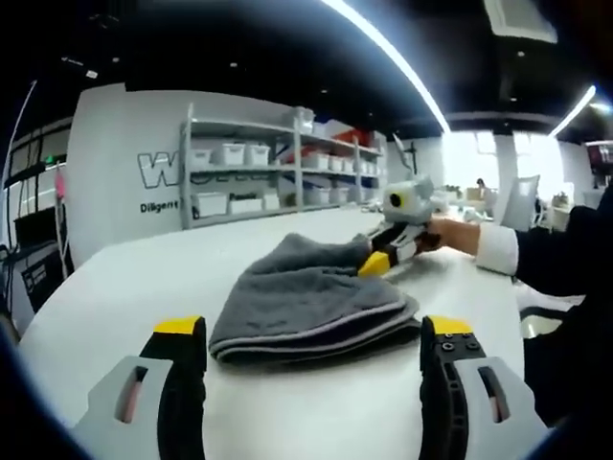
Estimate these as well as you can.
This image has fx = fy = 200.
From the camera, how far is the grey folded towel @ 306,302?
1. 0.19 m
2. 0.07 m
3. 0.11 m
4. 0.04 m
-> 1
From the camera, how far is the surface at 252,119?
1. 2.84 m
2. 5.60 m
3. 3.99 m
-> 1
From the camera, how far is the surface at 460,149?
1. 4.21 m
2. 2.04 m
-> 1
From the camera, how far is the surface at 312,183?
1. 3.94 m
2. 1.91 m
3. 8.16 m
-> 1
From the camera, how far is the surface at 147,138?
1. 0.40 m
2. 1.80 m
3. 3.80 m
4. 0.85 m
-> 2
